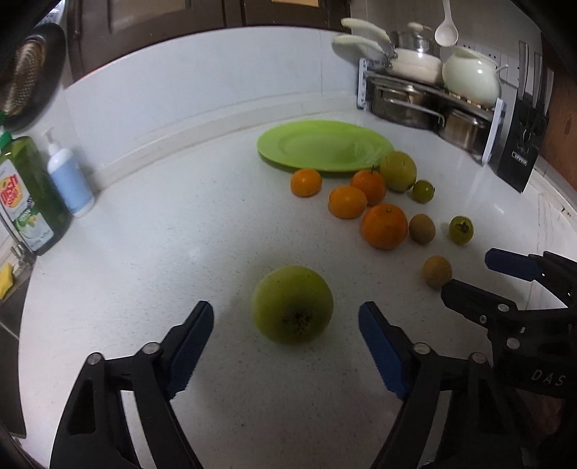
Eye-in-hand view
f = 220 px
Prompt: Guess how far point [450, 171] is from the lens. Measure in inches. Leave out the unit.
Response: 11.7

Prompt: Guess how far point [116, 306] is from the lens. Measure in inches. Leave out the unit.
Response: 6.3

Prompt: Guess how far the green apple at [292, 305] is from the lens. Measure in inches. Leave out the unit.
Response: 4.5

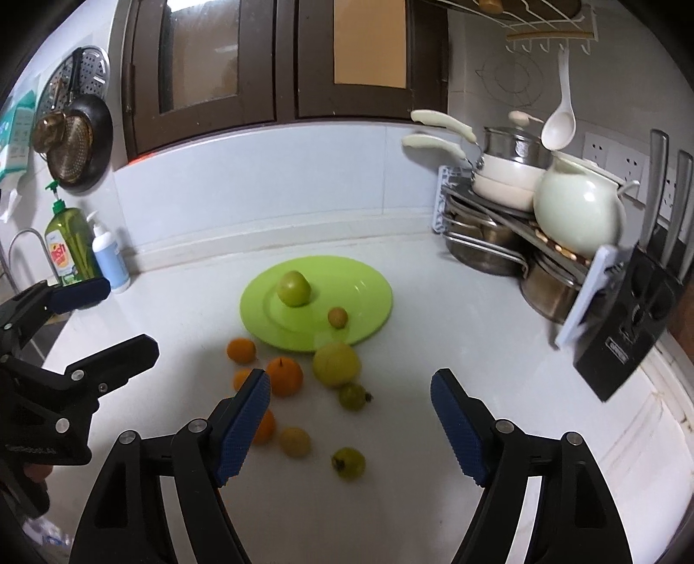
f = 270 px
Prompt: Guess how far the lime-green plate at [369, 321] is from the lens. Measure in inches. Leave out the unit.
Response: 13.5

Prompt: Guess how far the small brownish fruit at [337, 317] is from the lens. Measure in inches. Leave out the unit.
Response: 13.2

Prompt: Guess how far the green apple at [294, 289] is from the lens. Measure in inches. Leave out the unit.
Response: 14.0

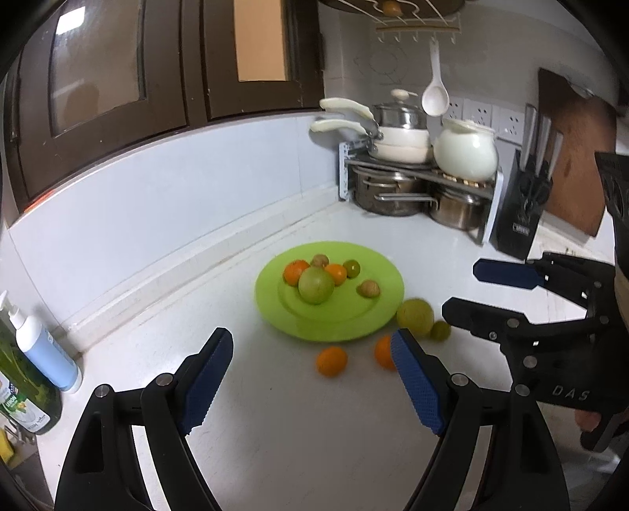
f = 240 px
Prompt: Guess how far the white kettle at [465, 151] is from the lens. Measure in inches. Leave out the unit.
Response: 14.5

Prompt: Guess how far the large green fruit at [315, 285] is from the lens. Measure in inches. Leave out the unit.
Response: 12.5

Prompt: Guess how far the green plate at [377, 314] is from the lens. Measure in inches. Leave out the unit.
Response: 11.9

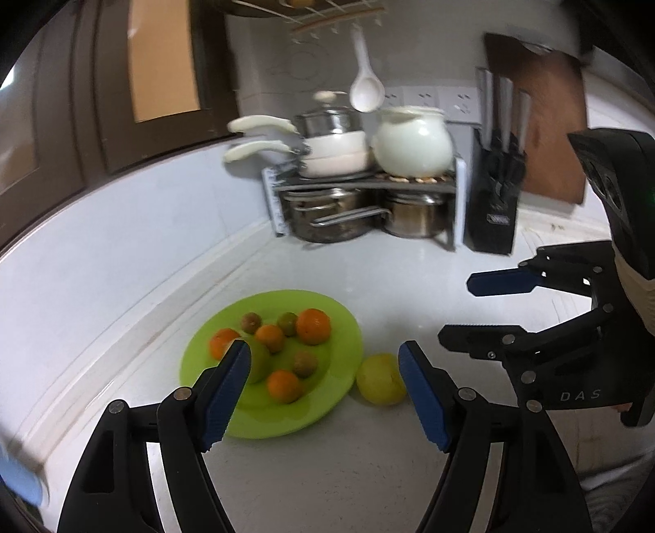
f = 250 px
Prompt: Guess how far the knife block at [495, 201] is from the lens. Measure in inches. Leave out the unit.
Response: 14.0

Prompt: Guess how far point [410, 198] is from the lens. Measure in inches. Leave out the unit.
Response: 17.6

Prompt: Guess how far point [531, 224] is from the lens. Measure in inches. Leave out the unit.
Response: 18.2

